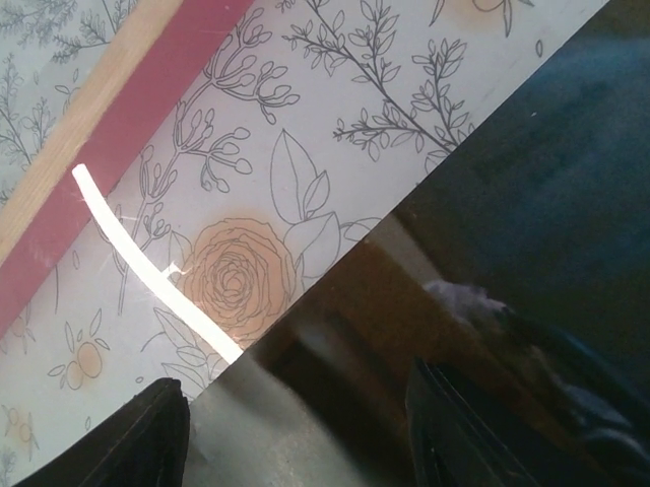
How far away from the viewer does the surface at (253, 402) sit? about 11.1 cm
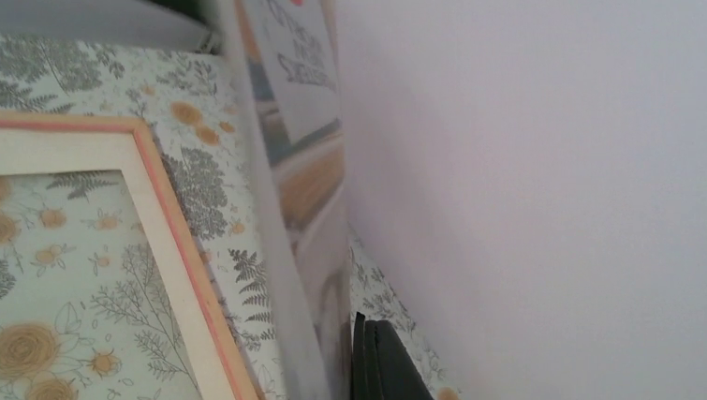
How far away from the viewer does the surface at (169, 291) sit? about 36.7 cm
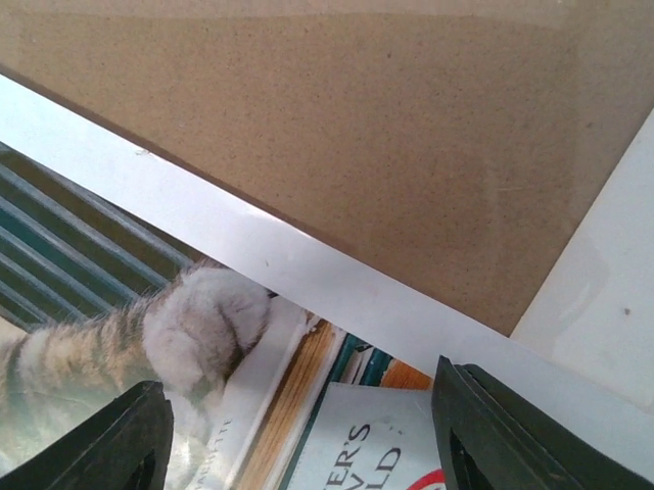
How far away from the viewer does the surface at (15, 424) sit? about 11.7 cm
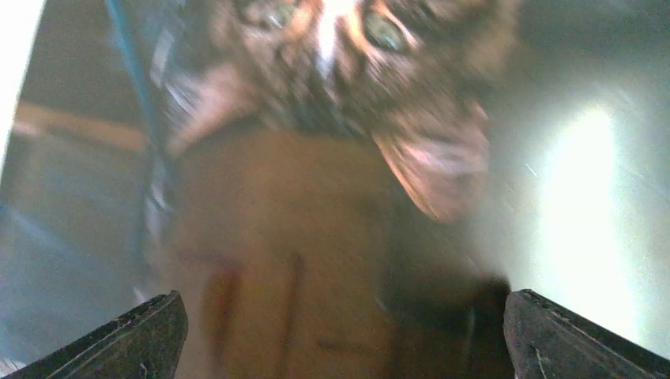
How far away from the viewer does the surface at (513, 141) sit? about 9.7 cm
